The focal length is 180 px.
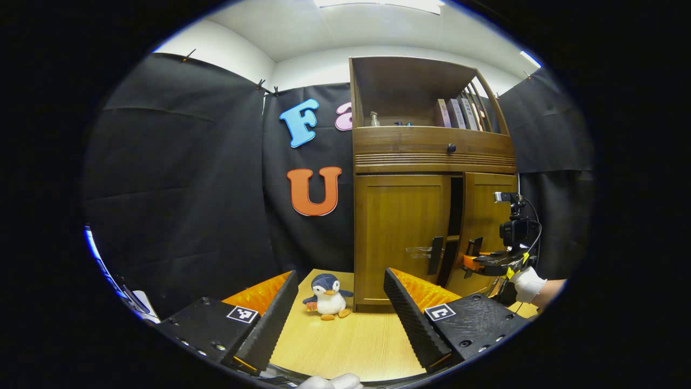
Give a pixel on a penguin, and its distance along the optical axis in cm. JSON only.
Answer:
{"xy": [326, 294], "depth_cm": 48.9}

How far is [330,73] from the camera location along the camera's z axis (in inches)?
35.85

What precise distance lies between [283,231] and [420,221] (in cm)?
80.3

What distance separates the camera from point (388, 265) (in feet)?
1.551

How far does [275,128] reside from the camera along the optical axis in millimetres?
921

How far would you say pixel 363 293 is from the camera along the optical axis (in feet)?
1.663

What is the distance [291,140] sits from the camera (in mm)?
938

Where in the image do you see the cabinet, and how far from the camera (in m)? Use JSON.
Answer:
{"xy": [399, 237], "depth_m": 0.457}

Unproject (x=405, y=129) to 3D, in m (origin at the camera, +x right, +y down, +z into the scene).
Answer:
(0.173, -0.210, 0.428)

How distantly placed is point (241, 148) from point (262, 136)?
0.684 feet

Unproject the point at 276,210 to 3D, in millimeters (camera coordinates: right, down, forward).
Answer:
(-389, 98, 958)

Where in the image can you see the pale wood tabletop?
(351,346)

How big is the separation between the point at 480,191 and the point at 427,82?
61.3 cm

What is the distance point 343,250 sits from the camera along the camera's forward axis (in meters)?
0.935

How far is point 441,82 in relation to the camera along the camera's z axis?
541 mm

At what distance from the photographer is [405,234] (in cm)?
45.2

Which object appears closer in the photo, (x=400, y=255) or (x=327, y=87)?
(x=400, y=255)

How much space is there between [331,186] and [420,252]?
605 millimetres

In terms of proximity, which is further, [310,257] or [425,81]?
[310,257]

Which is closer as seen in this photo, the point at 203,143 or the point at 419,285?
the point at 419,285
